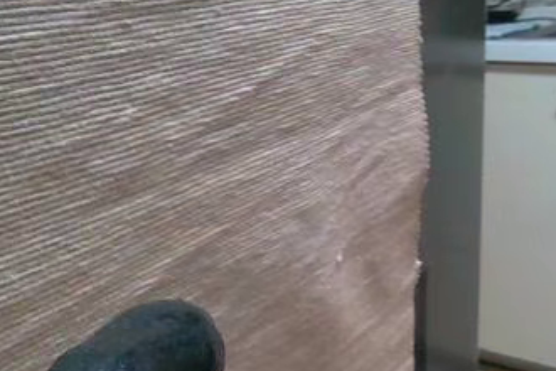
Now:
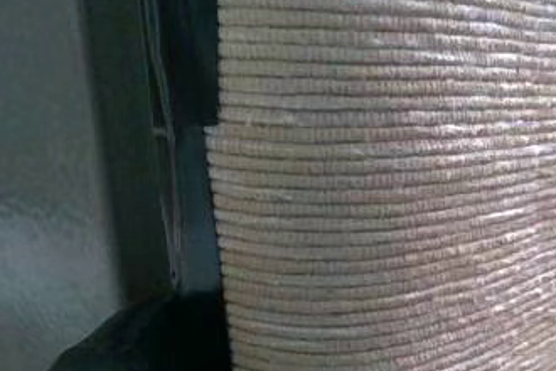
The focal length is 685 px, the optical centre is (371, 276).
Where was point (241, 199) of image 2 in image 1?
out of view
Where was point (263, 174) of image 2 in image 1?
out of view
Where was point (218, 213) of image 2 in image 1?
out of view
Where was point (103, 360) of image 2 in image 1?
on the gripper
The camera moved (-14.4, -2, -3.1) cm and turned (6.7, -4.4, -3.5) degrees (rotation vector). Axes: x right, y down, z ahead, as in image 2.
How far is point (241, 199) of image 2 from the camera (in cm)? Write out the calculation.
In image 1: out of view, so can't triangulate
Depth ≈ 7.4 cm
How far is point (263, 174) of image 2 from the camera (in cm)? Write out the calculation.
In image 1: out of view, so can't triangulate
Depth ≈ 7.2 cm
